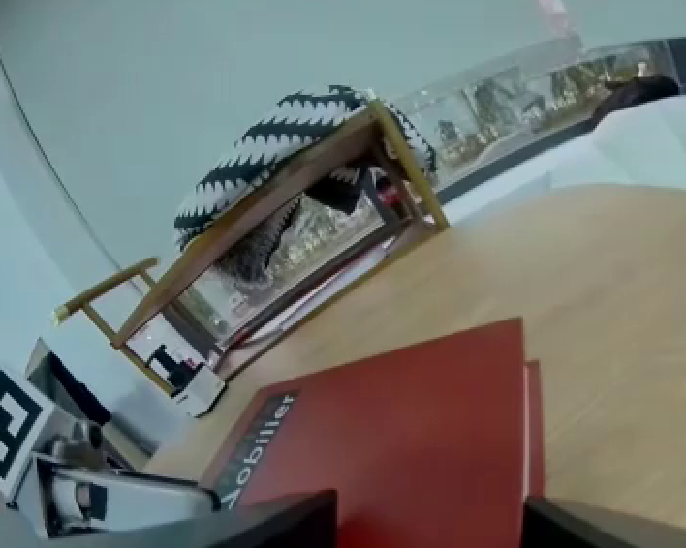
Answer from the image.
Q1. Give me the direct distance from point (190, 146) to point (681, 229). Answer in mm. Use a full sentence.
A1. Point (681, 229) lies at a distance from point (190, 146) of about 1142 millimeters.

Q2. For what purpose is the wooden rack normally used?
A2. Hanging or holding items

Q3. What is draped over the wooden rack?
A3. A black and white patterned cloth is draped over the wooden rack.

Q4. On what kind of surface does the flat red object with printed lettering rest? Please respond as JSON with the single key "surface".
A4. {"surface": "light wooden tabletop"}

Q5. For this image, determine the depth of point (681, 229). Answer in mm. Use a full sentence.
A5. Point (681, 229) lies at roughly 137 millimeters from the camera.

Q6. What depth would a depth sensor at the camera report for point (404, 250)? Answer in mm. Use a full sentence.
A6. The depth of point (404, 250) is 504 millimeters.

